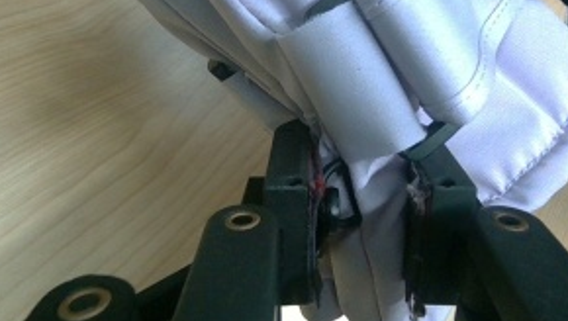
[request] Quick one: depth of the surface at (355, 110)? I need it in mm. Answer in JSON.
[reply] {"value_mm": 77}
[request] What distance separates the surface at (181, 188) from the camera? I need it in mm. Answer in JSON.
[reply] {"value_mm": 196}
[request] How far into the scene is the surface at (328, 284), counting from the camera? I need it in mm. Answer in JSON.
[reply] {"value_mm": 102}
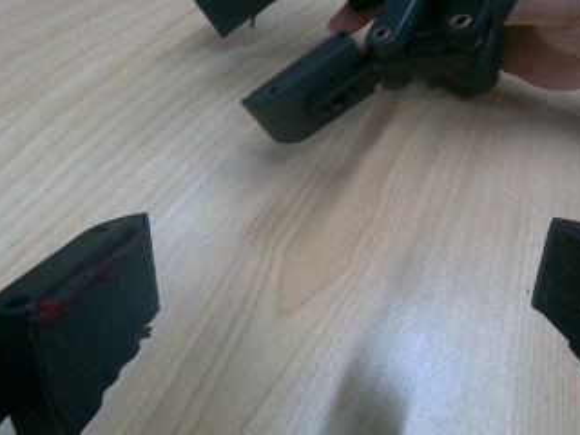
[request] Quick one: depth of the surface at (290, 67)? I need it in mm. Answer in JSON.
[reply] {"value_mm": 125}
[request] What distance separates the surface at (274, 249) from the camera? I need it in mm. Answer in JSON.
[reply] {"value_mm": 144}
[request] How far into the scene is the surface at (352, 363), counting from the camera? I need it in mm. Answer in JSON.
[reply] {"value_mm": 124}
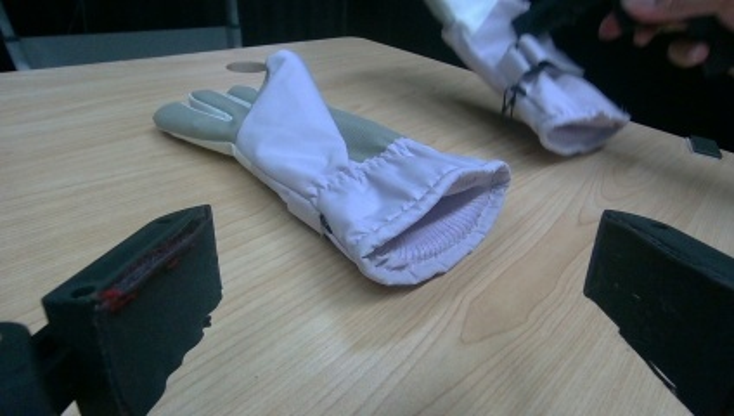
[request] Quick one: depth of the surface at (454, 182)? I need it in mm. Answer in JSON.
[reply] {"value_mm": 169}
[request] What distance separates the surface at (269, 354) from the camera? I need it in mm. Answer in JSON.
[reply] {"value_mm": 143}
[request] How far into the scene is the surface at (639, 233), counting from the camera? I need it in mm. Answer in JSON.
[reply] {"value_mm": 76}
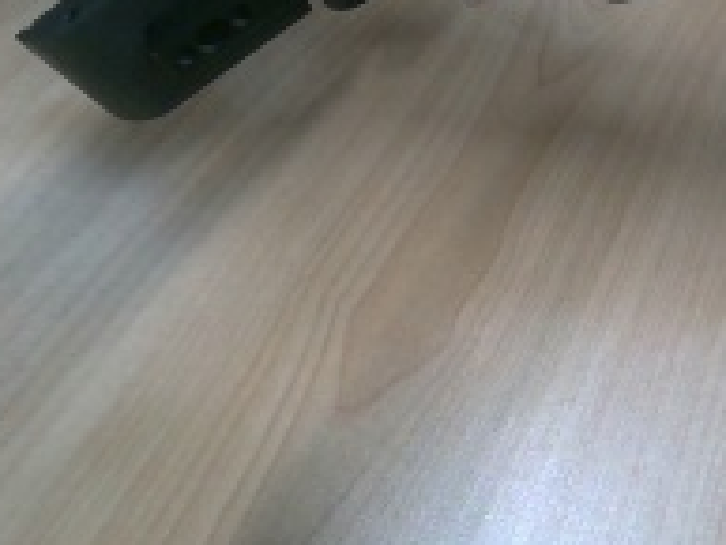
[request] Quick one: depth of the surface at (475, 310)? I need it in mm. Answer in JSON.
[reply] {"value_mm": 206}
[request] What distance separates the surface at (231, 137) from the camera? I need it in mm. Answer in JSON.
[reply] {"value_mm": 213}
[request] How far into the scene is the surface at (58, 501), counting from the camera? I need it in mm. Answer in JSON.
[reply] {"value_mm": 157}
